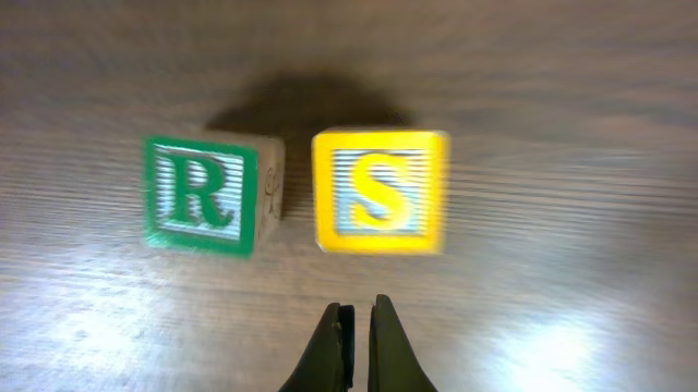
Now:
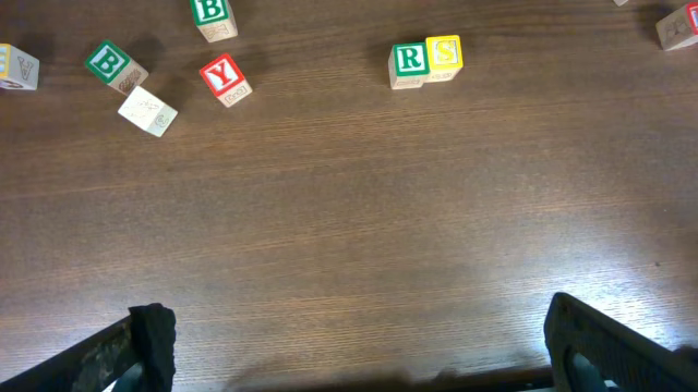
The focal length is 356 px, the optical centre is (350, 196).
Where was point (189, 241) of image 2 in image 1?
out of view
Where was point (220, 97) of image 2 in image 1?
out of view
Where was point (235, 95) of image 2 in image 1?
out of view
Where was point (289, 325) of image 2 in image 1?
out of view
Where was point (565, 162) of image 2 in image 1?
out of view
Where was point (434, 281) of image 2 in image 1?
out of view
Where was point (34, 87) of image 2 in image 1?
out of view
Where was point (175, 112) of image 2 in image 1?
out of view
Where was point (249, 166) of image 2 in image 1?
out of view
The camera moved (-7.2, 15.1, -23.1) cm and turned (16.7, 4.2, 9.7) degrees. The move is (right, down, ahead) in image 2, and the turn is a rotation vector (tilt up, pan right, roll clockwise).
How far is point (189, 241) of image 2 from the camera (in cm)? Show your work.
Match in image 1: out of view, so can't triangulate
Estimated depth ≈ 32.8 cm
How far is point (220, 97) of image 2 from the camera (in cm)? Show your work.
Match in image 1: out of view, so can't triangulate
Estimated depth ≈ 31.3 cm
